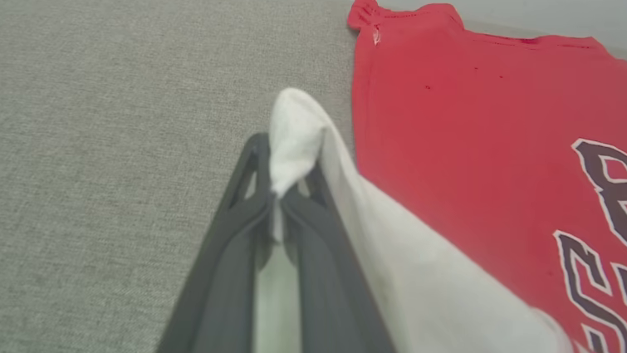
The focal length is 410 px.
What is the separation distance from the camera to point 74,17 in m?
0.282

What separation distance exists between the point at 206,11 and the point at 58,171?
7.46 inches

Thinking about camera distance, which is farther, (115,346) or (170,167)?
(170,167)

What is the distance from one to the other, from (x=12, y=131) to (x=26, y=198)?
49 mm

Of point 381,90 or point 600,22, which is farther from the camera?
point 600,22

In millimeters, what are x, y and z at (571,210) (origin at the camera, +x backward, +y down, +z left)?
(-226, 18, -138)

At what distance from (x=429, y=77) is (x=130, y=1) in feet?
0.814

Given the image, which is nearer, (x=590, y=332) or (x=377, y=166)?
(x=590, y=332)

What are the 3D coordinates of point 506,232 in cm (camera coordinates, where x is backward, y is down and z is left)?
(-21.0, 2.7, -9.5)

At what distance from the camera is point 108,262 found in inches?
6.63

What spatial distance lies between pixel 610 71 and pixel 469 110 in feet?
0.576

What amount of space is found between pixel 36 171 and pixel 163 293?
90mm

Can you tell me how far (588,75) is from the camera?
33.5 centimetres

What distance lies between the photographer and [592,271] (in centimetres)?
20.3

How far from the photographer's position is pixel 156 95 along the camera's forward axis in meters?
0.234

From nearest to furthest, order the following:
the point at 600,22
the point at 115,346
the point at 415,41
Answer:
the point at 115,346 < the point at 415,41 < the point at 600,22

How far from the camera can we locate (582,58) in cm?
35.4

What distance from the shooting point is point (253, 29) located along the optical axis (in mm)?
307

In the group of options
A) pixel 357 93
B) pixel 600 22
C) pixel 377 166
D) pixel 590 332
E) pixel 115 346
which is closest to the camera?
pixel 115 346

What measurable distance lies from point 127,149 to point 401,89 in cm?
17.8

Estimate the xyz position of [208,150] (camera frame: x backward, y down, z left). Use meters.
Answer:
(-0.213, -0.014, 0.056)

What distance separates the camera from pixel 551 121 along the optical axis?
28.1 cm

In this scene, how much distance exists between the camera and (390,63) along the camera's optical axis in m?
0.295
